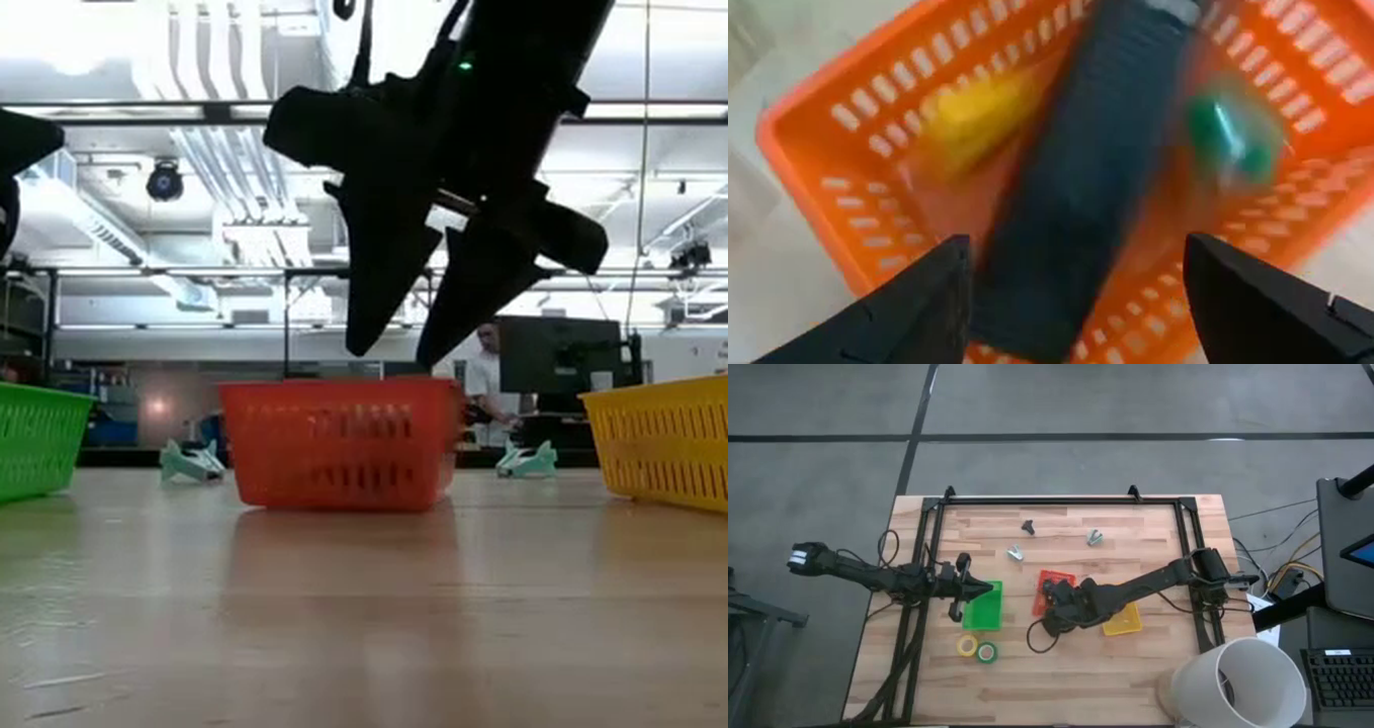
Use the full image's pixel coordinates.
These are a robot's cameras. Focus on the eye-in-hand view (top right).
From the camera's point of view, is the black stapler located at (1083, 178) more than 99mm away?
yes
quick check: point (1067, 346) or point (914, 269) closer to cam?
Point (914, 269), it seems.
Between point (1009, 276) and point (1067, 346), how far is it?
That's roughly 25mm.
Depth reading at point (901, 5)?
198mm.
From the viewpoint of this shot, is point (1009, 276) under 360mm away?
yes
